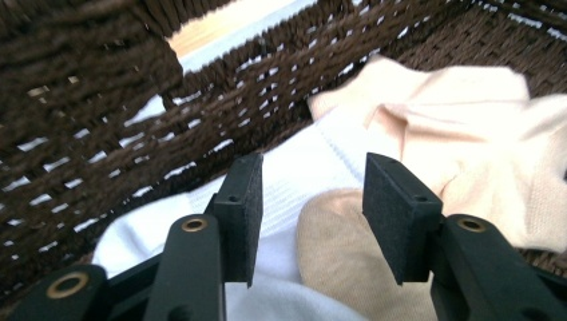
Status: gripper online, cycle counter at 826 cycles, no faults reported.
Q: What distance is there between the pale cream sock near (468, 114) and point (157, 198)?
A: 170 millimetres
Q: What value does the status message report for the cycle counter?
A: The status message reports a cycle counter value of 826 cycles.
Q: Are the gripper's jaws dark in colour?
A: Yes, the gripper's jaws are dark in colour.
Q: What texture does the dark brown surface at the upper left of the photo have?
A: A woven texture with small gaps
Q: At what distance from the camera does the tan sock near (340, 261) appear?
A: 109 millimetres
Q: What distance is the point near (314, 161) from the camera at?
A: 156 millimetres
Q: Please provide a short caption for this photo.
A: A robotic gripper is positioned over pale fabric items in a brown woven basket.
